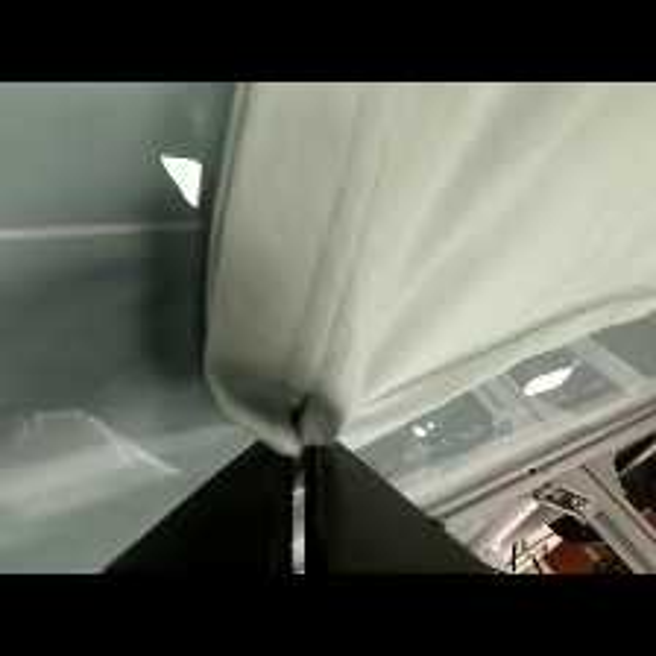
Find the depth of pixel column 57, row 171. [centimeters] Roughly 8.9 cm from the viewpoint.
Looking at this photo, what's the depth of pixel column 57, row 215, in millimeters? That's 94 mm.
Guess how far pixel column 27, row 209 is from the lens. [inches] I'd estimate 3.6 in.
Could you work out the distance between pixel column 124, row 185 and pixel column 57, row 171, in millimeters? About 10 mm.
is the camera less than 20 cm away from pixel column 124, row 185 Yep
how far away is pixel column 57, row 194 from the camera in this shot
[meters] Looks like 0.092 m.
